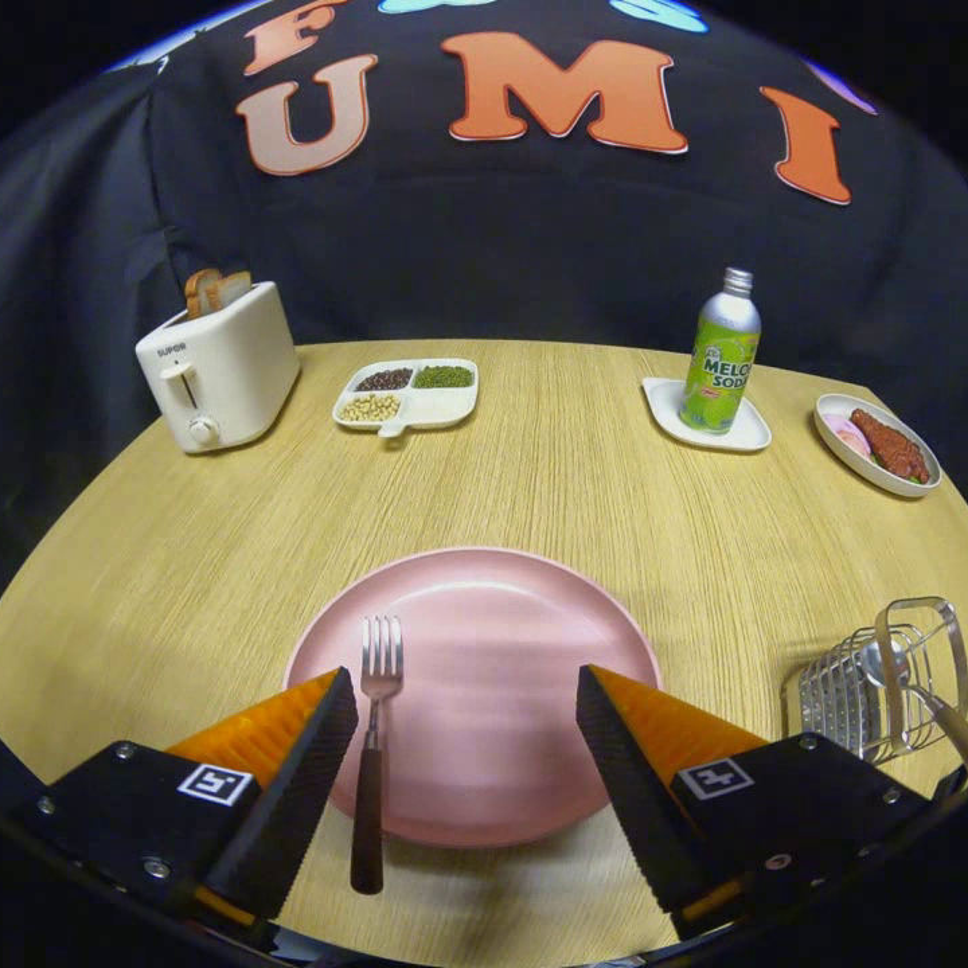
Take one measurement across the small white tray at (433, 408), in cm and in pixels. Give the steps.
Actual span ≈ 16.0 cm
Edge pixels: (334, 403), (476, 391)
Span in the image = √((476 − 334)² + (403 − 391)²) = 143 px
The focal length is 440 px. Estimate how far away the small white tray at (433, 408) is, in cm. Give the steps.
Distance = focal length × actual span / span in the image = 440 × 16.0 / 143 = 49.2 cm
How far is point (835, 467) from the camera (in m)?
0.353
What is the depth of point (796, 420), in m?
0.429
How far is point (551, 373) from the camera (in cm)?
53.6
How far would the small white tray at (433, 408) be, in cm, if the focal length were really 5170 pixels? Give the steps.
Distance = focal length × actual span / span in the image = 5170 × 16.0 / 143 = 578.5 cm
